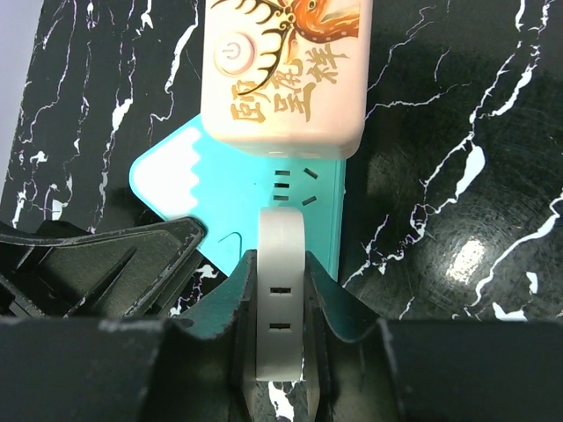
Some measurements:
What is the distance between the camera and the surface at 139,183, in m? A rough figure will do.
0.19 m
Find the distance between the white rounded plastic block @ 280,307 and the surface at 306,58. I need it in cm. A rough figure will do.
8 cm
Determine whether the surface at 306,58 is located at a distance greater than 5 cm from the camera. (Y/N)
Y
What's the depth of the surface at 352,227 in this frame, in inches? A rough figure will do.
8 in
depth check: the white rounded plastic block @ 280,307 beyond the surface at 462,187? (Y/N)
N
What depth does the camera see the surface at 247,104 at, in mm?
111 mm
